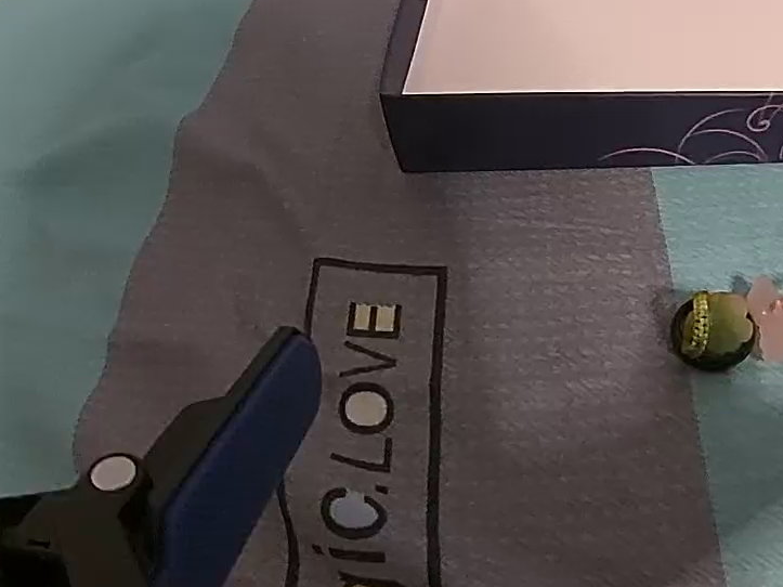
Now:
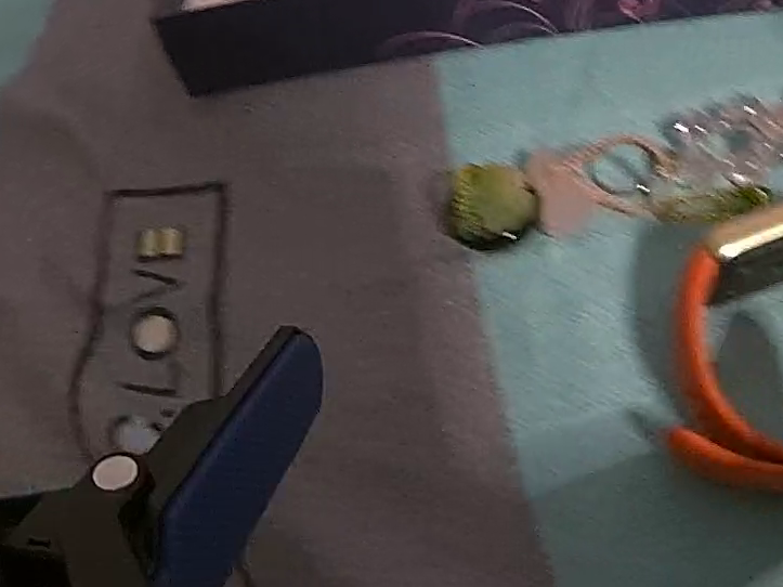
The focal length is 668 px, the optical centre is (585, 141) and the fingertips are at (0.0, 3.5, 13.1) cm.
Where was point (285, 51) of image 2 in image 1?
[505, 144]
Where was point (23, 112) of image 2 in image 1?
[207, 150]
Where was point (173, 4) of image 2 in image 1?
[398, 82]
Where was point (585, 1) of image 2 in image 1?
out of view
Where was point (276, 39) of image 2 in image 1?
[499, 132]
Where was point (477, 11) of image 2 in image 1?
[702, 135]
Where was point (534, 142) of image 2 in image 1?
[749, 269]
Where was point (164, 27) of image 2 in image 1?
[386, 104]
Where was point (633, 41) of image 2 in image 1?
out of view
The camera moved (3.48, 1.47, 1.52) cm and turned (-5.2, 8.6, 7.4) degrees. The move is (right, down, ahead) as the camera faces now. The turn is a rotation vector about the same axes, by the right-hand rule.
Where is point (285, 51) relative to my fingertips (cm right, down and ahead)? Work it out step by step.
Match in image 1: (505, 144)
Lens distortion: too large to triangulate
Depth by eye ≈ 18.1 cm
Right of the camera ≈ -8.8 cm
Down from the camera ≈ -2.7 cm
Offset = (right, down, depth) − fingertips = (-8.8, -2.7, 18.1) − (0.0, 3.5, 13.1) = (-8.8, -6.2, 5.0) cm
Would closing now pinch that exact spot? no
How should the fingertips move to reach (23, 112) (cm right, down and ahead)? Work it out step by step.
Match in image 1: (207, 150)
Lens distortion: too large to triangulate
Depth by eye ≈ 17.3 cm
Right of the camera ≈ -19.9 cm
Down from the camera ≈ -1.0 cm
Offset = (right, down, depth) − fingertips = (-19.9, -1.0, 17.3) − (0.0, 3.5, 13.1) = (-19.9, -4.5, 4.2) cm
Would closing now pinch that exact spot? no
